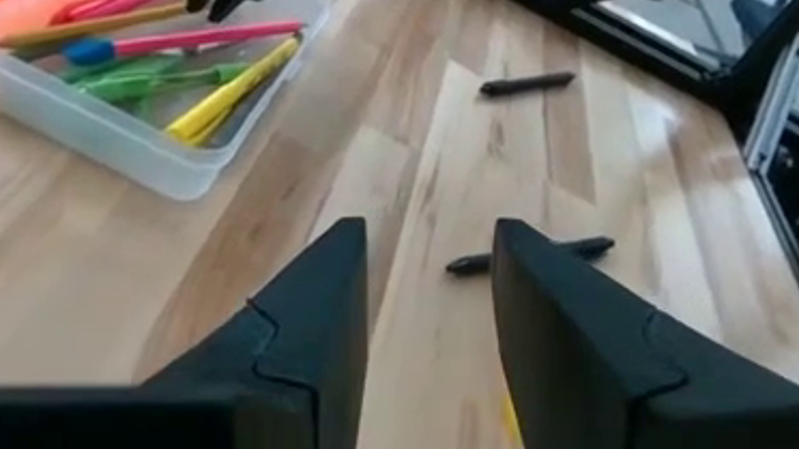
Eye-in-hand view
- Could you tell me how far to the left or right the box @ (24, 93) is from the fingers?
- Left by 166 mm
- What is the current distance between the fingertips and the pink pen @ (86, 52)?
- 290 mm
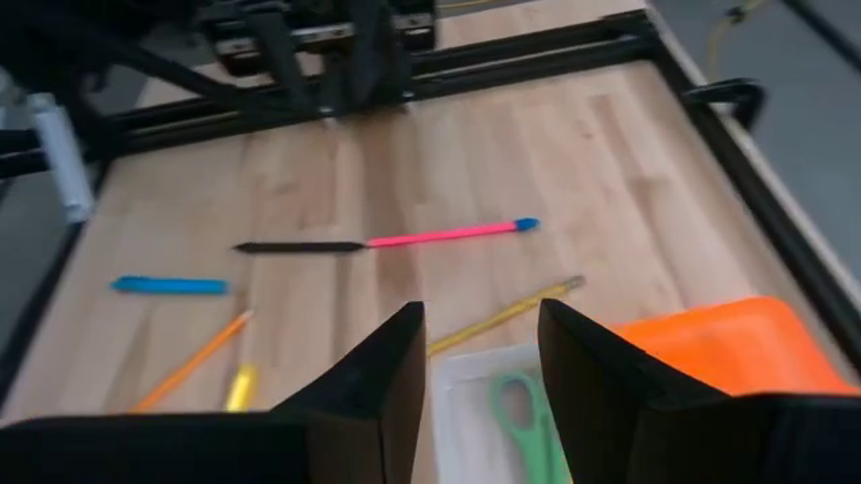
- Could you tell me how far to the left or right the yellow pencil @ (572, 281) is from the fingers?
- Right by 111 mm
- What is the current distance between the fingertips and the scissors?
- 248 mm
